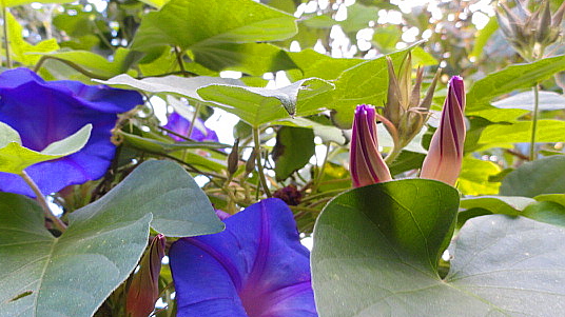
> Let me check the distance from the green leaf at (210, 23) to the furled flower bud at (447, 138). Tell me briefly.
Close to 14.8 cm.
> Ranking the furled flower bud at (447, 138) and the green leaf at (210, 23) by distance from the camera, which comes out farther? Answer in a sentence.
The green leaf is deeper.
